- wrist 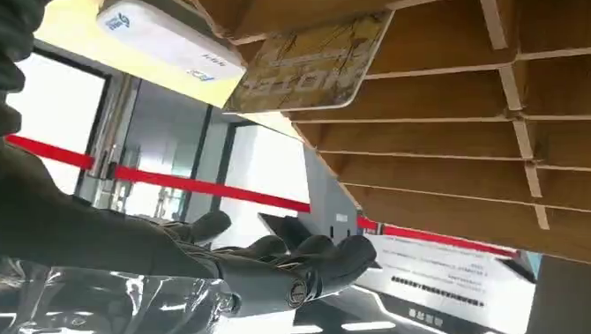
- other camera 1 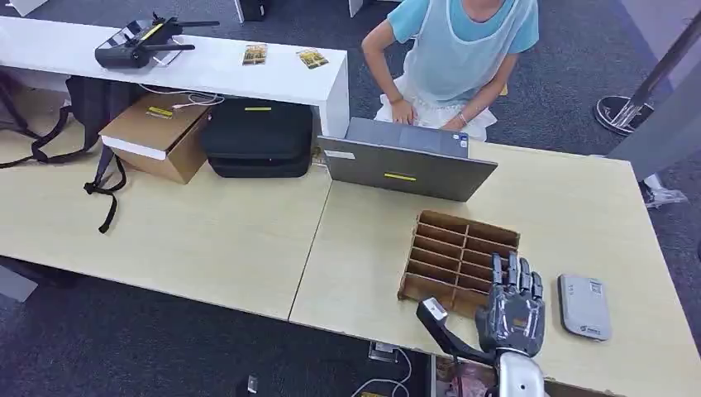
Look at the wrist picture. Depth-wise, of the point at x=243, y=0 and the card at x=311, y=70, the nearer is the card at x=311, y=70.
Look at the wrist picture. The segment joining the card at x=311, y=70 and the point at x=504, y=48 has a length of 52 mm.
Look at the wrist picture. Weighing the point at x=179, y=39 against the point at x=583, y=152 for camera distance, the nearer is the point at x=583, y=152.
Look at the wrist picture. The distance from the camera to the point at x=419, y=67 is 117 mm.
